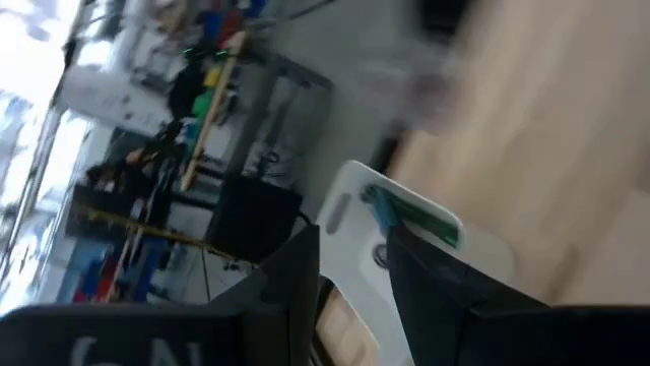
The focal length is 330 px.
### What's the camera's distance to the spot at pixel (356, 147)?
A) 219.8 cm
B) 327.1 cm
A

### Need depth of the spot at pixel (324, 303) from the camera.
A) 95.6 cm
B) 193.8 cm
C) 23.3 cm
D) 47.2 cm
D

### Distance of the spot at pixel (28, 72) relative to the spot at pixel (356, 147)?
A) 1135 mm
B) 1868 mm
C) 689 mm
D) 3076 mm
D

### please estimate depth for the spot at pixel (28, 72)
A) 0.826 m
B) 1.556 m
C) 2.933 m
C

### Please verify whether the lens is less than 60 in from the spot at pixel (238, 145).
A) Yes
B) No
B

